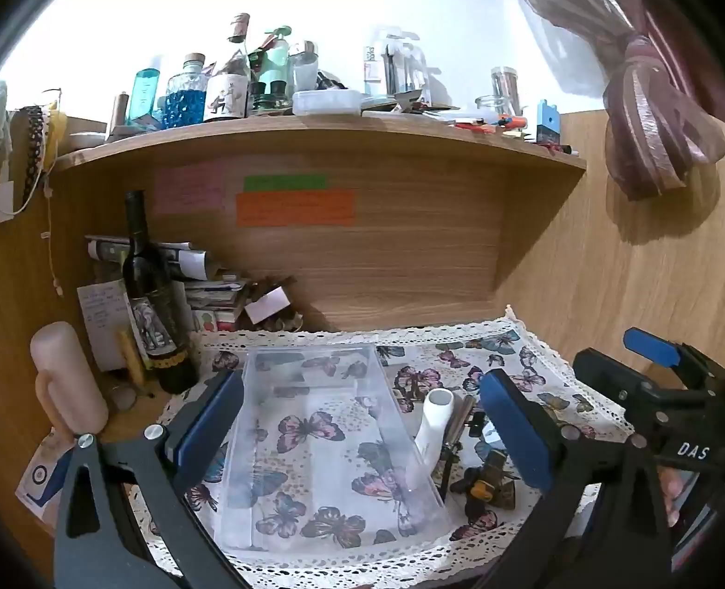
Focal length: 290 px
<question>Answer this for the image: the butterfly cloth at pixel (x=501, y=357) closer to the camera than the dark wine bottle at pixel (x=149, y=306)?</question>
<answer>No</answer>
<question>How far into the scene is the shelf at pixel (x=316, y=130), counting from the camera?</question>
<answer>Approximately 24.6 centimetres</answer>
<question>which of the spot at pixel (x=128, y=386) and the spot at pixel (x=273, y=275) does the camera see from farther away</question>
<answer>The spot at pixel (x=273, y=275)</answer>
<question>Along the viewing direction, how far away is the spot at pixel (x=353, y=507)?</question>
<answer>Approximately 21.8 centimetres</answer>
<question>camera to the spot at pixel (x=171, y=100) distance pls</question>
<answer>Approximately 21.8 centimetres</answer>
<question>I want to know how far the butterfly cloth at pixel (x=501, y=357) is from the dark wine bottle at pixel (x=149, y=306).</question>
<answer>Approximately 55.8 centimetres</answer>
